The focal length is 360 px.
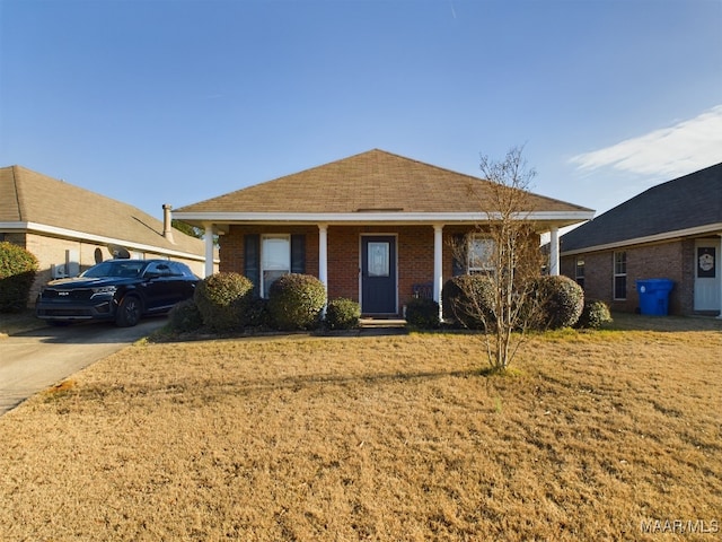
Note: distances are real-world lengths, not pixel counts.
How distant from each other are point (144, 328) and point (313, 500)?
8.60m

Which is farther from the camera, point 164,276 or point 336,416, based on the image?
point 164,276

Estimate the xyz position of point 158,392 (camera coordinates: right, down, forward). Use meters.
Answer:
(-2.64, 1.58, 4.73)

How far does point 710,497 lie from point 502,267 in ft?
10.9

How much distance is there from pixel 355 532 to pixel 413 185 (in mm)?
9779

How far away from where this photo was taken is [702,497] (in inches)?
106

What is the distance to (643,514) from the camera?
2535mm

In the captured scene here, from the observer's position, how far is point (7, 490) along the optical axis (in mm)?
2826

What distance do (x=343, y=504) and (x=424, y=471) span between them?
0.77 metres

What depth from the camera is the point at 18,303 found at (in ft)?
35.5

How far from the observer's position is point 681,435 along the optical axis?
3549mm

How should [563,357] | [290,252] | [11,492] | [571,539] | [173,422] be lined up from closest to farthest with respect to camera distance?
[571,539], [11,492], [173,422], [563,357], [290,252]

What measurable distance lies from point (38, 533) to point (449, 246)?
9.74 m

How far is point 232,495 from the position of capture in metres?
2.73

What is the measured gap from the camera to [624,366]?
5609mm

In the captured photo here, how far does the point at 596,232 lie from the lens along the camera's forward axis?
17219mm

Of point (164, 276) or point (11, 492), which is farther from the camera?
point (164, 276)

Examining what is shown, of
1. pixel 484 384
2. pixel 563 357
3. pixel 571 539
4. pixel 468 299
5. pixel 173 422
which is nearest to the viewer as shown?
pixel 571 539

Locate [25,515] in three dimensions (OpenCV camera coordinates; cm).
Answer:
(-236, 172, 255)

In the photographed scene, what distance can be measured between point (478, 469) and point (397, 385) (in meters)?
1.92

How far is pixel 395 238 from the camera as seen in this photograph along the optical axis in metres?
10.7

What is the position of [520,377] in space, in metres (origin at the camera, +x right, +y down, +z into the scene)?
(2.24, 1.50, 5.09)
